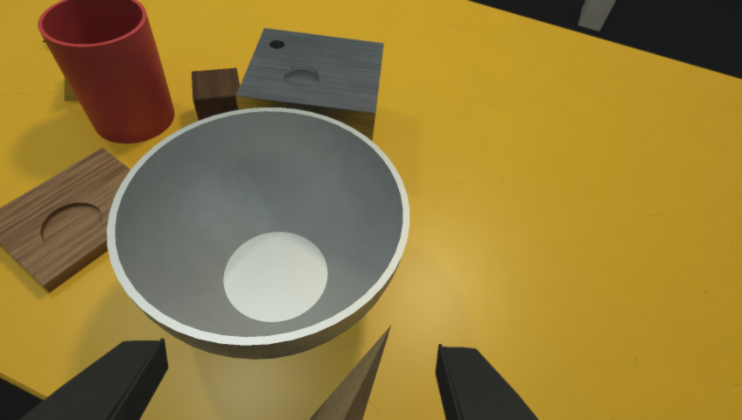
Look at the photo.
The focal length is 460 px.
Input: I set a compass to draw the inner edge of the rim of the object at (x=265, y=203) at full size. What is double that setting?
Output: 6.4 inches
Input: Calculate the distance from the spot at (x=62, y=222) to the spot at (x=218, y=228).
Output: 4.8 inches
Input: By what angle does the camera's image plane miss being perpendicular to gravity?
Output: 38°
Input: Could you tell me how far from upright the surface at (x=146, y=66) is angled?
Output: 1°
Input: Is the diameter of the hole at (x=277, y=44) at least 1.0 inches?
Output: No
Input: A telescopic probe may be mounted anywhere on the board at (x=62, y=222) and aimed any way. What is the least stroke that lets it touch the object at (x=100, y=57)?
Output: 0.6 inches
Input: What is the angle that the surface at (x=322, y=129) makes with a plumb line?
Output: 2°
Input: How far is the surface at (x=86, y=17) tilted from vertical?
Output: 1°
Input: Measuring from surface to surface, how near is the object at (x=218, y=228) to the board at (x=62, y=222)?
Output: 2.0 inches
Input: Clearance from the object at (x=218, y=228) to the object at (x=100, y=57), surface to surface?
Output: 4.0 inches
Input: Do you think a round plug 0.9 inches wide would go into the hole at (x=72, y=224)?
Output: Yes
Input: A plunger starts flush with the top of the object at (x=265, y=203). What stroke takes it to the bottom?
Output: 3.3 inches
